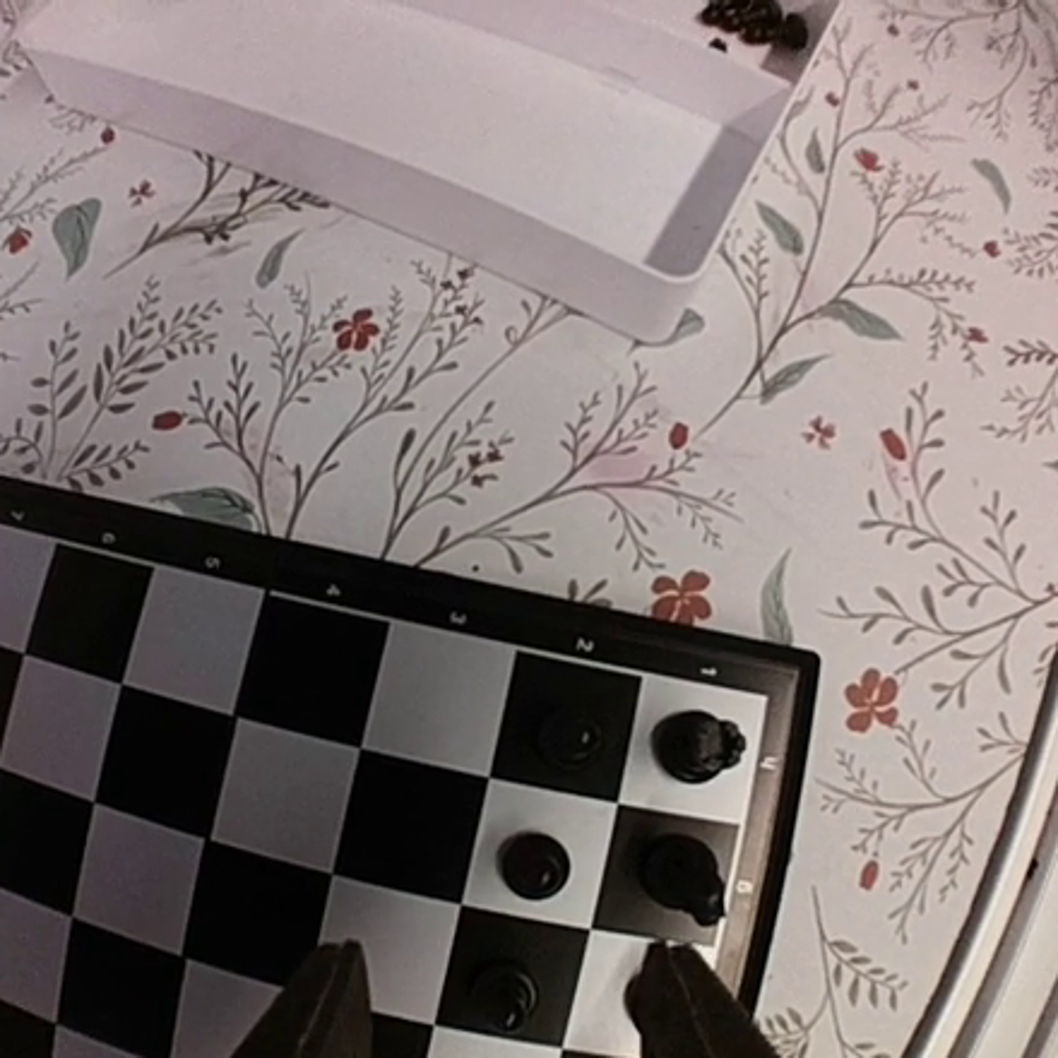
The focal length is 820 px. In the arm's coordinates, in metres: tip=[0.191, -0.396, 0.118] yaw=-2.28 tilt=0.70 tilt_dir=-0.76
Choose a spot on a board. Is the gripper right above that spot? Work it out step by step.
Board: pixel (133, 756)
Going straight down, the gripper lands at: (489, 884)
Error right in the image ≈ -0.089 m
Error up in the image ≈ 0.027 m
Image right, in the arm's axes = (cos(yaw), sin(yaw)) = (cos(-2.28), sin(-2.28)) = (-0.651, -0.759)
Image up, in the arm's axes = (-sin(yaw), cos(yaw)) = (0.759, -0.651)
Move = error right · image right + error up · image up = -0.089 · (-0.651, -0.759) + 0.027 · (0.759, -0.651) = (0.078, 0.050) m
Target = tip + move = (0.191, -0.396) + (0.078, 0.050) = (0.269, -0.346) m
Distance to move = √(0.078² + 0.050²) = 0.093 m
Lined up (within 0.02 m)? 0.093 ≥ 0.02, so no
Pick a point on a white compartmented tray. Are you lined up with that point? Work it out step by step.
White compartmented tray: pixel (571, 145)
Going straight down, the gripper lands at: (489, 884)
Error right in the image ≈ 0.027 m
Error up in the image ≈ 0.228 m
Image right, in the arm's axes = (cos(yaw), sin(yaw)) = (cos(-2.28), sin(-2.28)) = (-0.651, -0.759)
Image up, in the arm's axes = (-sin(yaw), cos(yaw)) = (0.759, -0.651)
Move = error right · image right + error up · image up = 0.027 · (-0.651, -0.759) + 0.228 · (0.759, -0.651) = (0.155, -0.169) m
Target = tip + move = (0.191, -0.396) + (0.155, -0.169) = (0.346, -0.565) m
Distance to move = √(0.155² + (-0.169)²) = 0.229 m
Lined up (within 0.02 m)? 0.229 ≥ 0.02, so no
